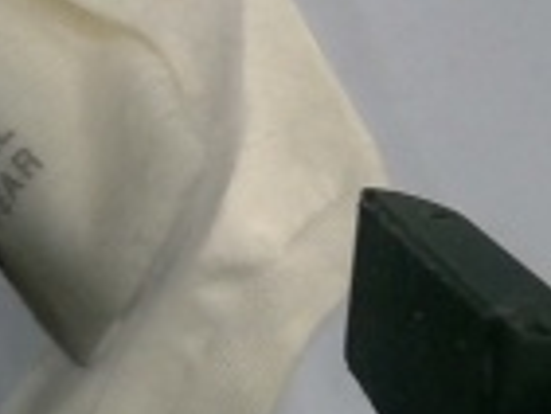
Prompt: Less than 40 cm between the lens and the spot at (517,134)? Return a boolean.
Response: True

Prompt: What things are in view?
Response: A cream cloth with some dark lettering, a dark gripper finger, and a plain pale grey surface.

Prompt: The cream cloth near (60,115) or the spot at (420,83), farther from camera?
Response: spot at (420,83)

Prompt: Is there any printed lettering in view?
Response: Yes, there are some dark letters near the left edge.

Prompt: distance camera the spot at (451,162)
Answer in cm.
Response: 17.0

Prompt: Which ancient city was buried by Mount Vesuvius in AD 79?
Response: Pompeii

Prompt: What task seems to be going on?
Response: Handling a piece of fabric

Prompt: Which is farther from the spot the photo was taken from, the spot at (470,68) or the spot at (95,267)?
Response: spot at (470,68)

